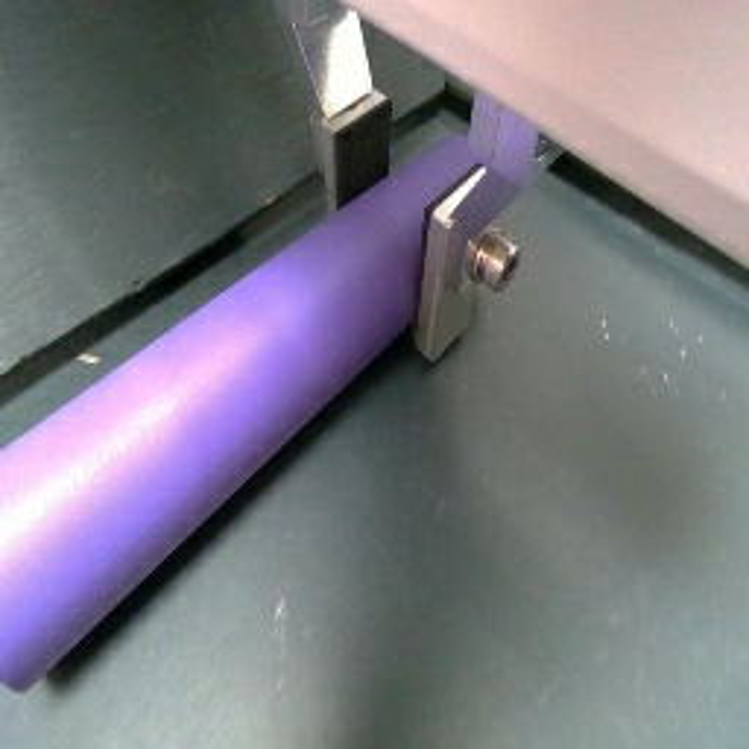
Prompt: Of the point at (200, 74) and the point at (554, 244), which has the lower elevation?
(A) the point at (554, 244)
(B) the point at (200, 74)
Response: (A) the point at (554, 244)

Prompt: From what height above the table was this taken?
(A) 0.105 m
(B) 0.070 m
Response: (A) 0.105 m

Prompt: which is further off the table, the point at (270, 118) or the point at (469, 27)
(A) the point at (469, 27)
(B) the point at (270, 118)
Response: (A) the point at (469, 27)

